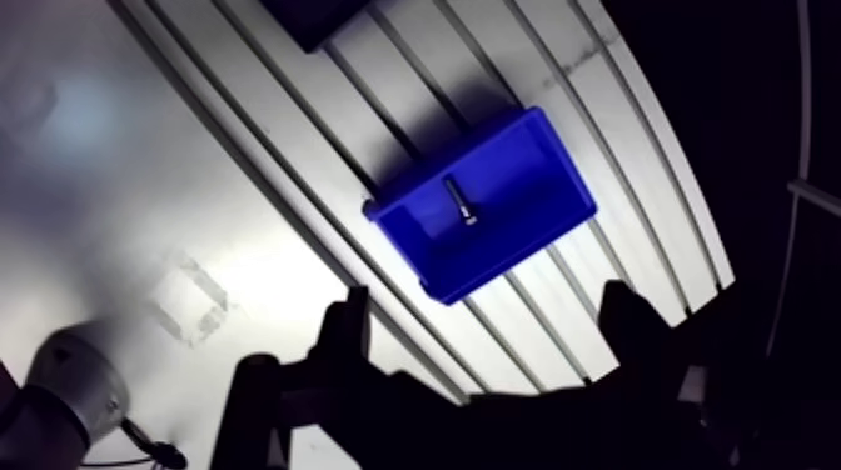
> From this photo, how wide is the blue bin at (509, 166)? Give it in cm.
11.1 centimetres
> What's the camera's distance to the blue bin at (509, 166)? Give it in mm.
428 millimetres
